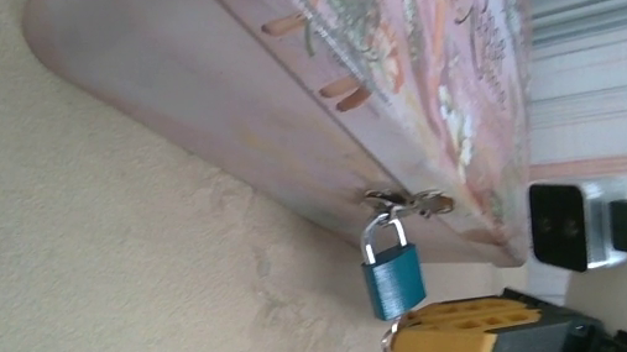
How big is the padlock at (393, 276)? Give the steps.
True span ≈ 4.2 cm
Endpoints: (378, 215), (403, 313)
Apparent span = √((403 − 378)² + (313 − 215)²) = 101 px
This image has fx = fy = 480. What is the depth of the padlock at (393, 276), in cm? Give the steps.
Depth = focal length × true span / apparent span = 480 × 4.2 / 101 = 20.0 cm
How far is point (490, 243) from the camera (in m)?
0.230
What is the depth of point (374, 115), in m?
0.131
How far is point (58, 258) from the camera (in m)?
0.138
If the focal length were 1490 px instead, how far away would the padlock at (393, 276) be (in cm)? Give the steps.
Depth = focal length × true span / apparent span = 1490 × 4.2 / 101 = 62.0 cm
